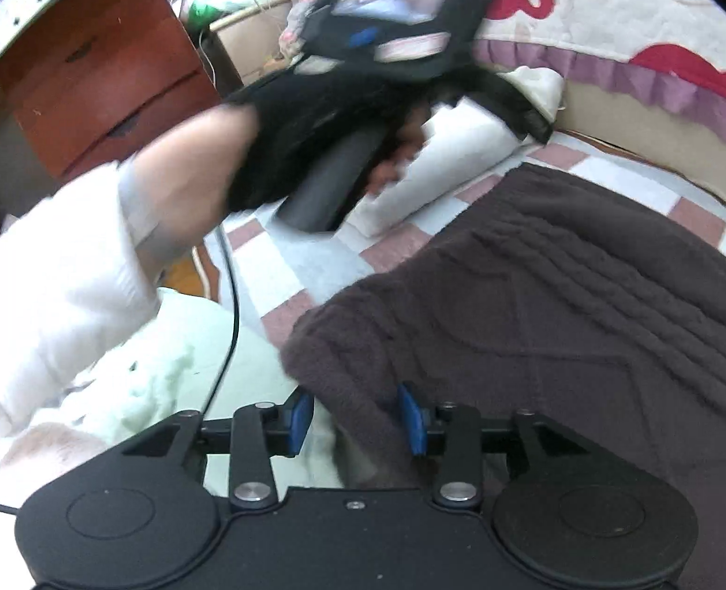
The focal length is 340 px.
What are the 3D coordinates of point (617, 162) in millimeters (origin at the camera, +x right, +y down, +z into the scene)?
(336, -177, 343)

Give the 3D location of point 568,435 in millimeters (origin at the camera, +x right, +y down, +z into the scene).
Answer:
(53, 35, 73)

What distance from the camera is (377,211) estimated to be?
1.275ft

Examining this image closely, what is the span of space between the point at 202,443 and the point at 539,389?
0.171m

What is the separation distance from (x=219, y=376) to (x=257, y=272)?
0.563 feet

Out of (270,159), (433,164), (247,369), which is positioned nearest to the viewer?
(270,159)

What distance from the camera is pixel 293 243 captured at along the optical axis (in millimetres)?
451

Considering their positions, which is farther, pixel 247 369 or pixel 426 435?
pixel 247 369

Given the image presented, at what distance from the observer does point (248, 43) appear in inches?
23.78

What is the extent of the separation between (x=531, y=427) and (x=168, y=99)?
0.661m

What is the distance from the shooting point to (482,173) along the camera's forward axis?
422 millimetres

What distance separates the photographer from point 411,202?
401 millimetres

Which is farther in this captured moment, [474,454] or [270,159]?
[270,159]

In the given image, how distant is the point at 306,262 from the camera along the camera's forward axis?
0.410 meters

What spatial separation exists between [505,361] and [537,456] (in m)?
0.134

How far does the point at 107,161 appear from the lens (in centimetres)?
46.3

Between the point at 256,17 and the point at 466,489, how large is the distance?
0.880 m

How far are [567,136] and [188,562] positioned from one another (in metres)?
0.579

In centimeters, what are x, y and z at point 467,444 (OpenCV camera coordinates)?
(2.4, 3.4, 7.3)

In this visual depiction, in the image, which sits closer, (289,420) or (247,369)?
(289,420)

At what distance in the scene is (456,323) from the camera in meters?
0.208

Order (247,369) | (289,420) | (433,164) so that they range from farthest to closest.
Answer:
(433,164)
(247,369)
(289,420)

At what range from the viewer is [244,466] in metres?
0.062
